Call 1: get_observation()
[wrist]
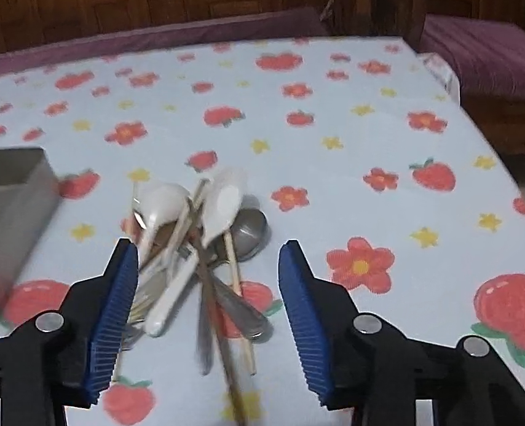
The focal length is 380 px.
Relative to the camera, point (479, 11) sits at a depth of 110.4 centimetres.
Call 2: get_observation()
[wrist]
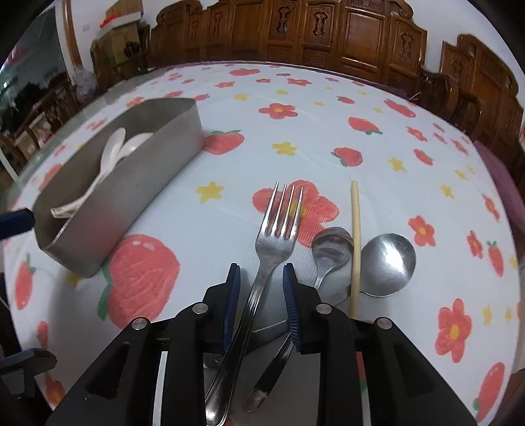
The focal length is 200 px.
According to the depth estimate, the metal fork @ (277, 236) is 14.4 centimetres from the camera.
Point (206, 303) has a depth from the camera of 8.1 centimetres.
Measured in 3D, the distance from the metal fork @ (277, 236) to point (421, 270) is 12.4 centimetres.
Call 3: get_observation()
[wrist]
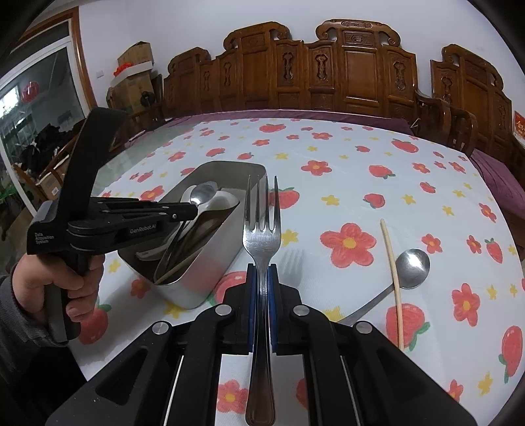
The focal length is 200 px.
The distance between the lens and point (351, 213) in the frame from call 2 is 15.6 centimetres.
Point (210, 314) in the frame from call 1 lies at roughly 26.6 centimetres from the camera.
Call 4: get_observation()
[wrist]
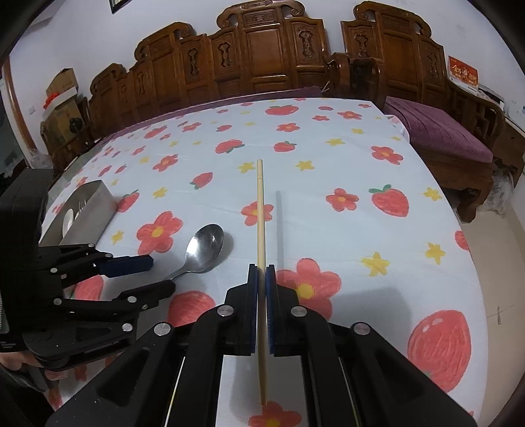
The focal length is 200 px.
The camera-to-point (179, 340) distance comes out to 6.6 centimetres.
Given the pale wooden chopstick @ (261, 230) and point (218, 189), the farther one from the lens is point (218, 189).
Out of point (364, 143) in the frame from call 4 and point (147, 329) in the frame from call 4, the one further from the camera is point (364, 143) in the frame from call 4.
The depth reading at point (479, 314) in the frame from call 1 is 24.8 centimetres.
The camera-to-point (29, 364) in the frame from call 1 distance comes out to 6.0 centimetres.
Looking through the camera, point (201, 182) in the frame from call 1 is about 37.5 centimetres away.
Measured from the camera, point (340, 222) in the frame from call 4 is 19.0 centimetres away.
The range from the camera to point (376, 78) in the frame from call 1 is 53.2 centimetres.
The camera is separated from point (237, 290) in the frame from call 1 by 28.2 centimetres.
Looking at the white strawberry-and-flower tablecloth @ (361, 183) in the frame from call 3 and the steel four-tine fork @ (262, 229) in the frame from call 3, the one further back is the white strawberry-and-flower tablecloth.
